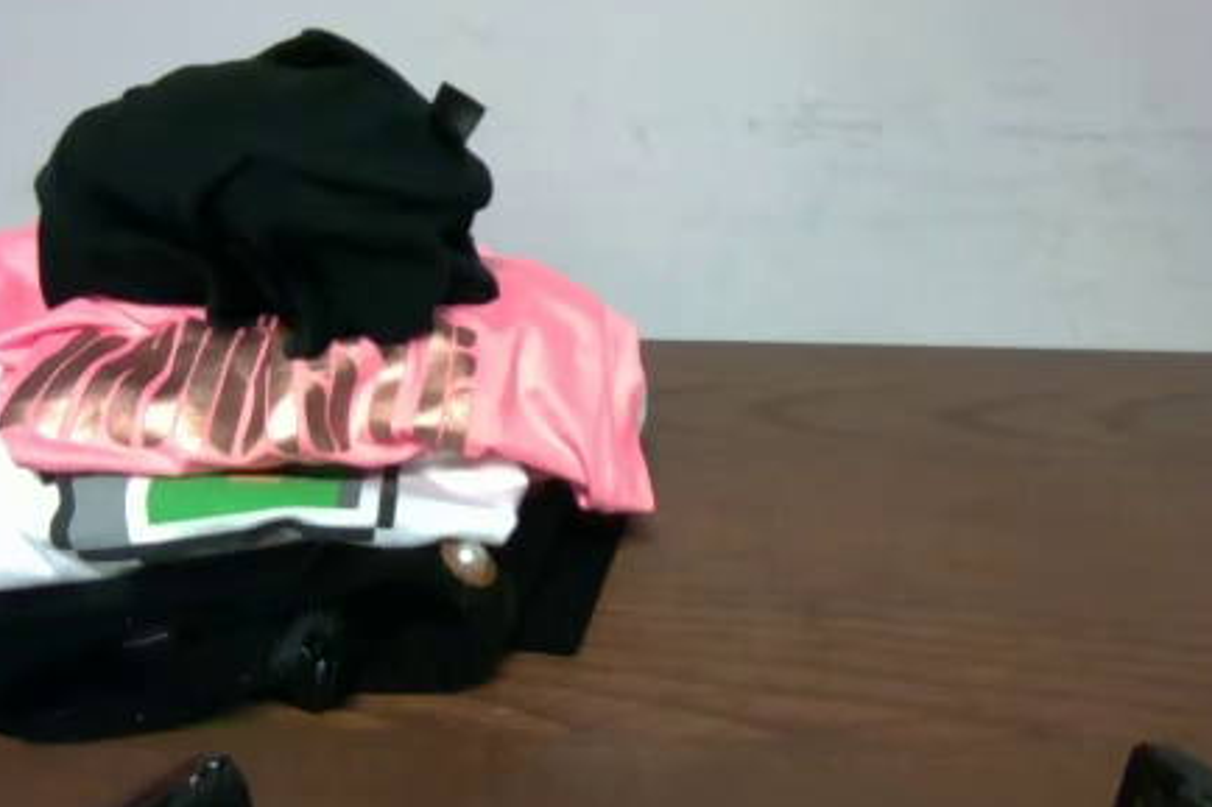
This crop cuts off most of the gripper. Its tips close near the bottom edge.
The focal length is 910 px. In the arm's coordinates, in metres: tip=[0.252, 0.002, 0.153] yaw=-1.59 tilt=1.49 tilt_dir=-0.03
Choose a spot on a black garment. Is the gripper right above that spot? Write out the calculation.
Black garment: at (263, 191)
Spot straight below the gripper: below the picture
Error right in the picture ≈ -0.130 m
Error up in the picture ≈ 0.235 m
Picture right, in the arm's axes = (cos(yaw), sin(yaw)) = (cos(-1.59), sin(-1.59)) = (-0.019, -1.000)
Picture up, in the arm's axes = (-sin(yaw), cos(yaw)) = (1.000, -0.019)
Move = error right × picture right + error up × picture up = -0.130 × (-0.019, -1.000) + 0.235 × (1.000, -0.019) = (0.237, 0.126) m
New position = tip + move = (0.252, 0.002) + (0.237, 0.126) = (0.489, 0.128) m
Distance to move = √(0.237² + 0.126²) = 0.268 m
Lined up (within 0.02 m)? 0.268 ≥ 0.02, so no
